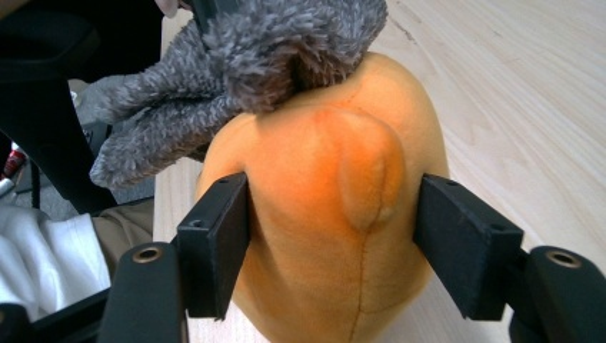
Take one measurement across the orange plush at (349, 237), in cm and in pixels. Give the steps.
True span: about 7.9 cm
Endpoints: (286, 104), (389, 321)
Span in pixels = sqrt((389 - 286)^2 + (321 - 104)^2) = 240 px
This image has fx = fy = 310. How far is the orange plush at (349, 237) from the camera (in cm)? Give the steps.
Depth = focal length * true span / span in pixels = 310 * 7.9 / 240 = 10.2 cm
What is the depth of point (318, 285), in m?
0.087
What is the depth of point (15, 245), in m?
0.259
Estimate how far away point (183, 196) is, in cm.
22.5
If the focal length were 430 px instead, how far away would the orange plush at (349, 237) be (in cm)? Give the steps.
Depth = focal length * true span / span in pixels = 430 * 7.9 / 240 = 14.2 cm
